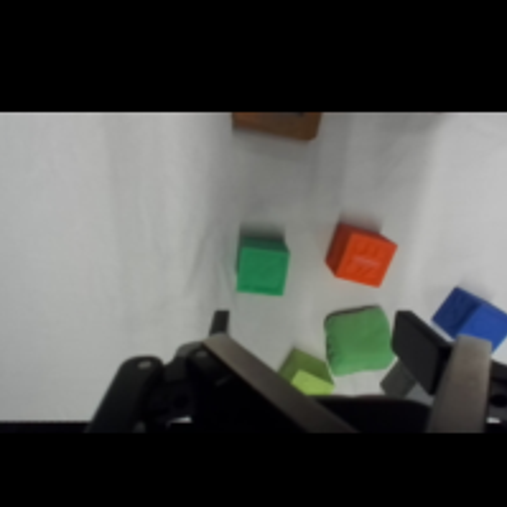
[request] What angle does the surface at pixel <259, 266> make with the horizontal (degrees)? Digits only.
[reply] 1
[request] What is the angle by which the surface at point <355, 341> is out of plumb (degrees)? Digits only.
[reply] 47
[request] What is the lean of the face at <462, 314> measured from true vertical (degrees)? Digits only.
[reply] 5
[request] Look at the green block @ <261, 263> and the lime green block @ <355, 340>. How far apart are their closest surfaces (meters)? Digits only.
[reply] 0.091
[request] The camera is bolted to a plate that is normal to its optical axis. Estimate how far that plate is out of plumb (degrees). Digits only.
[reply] 75
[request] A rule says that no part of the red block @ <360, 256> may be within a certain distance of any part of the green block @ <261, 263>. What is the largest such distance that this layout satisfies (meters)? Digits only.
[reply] 0.052
